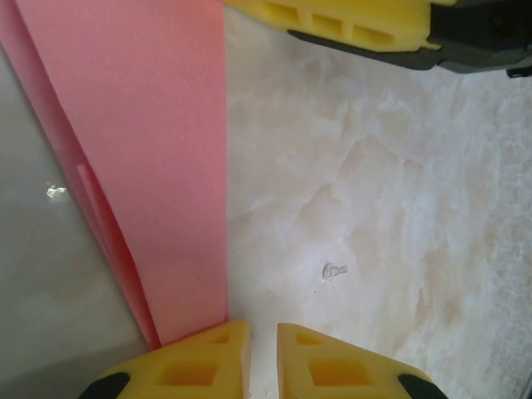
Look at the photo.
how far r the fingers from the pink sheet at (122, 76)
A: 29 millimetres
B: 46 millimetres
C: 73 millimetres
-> C
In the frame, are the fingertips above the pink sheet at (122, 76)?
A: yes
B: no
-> B
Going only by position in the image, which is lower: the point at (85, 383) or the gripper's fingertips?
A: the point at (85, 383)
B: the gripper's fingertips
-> A
